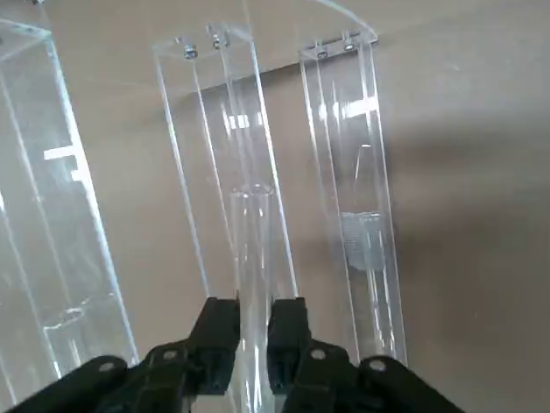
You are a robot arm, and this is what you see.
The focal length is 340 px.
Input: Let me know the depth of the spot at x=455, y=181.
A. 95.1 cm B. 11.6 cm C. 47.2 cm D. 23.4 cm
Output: D. 23.4 cm
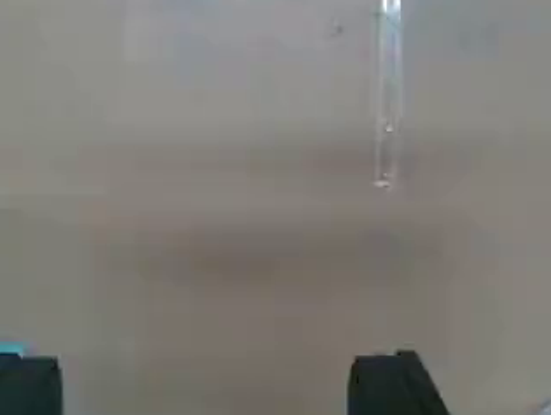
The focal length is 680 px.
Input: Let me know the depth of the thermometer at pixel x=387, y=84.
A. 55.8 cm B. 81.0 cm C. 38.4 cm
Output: A. 55.8 cm
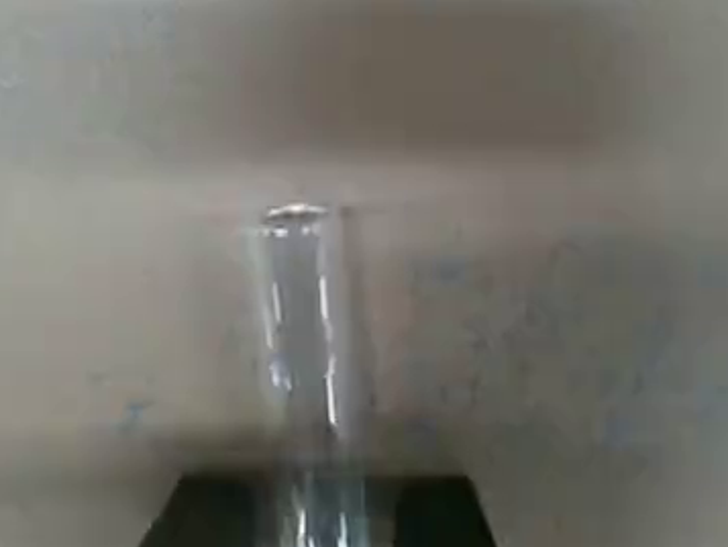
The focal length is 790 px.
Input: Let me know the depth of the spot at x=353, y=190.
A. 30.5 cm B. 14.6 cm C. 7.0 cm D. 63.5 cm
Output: B. 14.6 cm
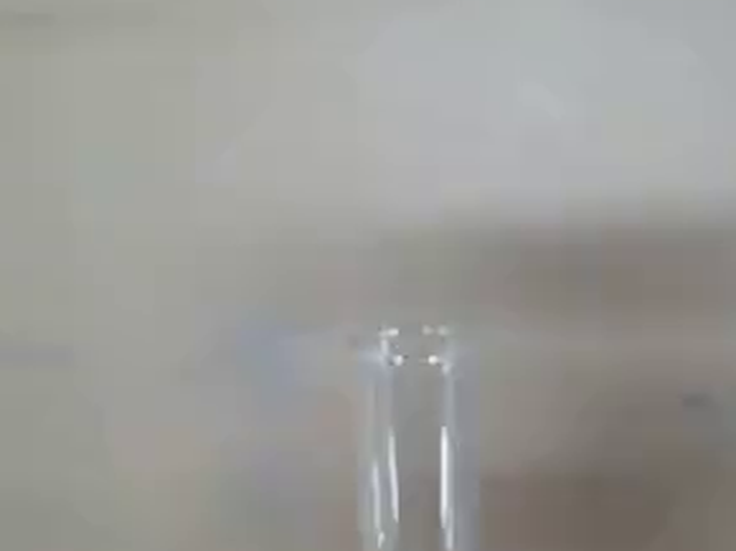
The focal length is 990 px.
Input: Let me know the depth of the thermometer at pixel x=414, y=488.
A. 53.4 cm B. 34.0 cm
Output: B. 34.0 cm
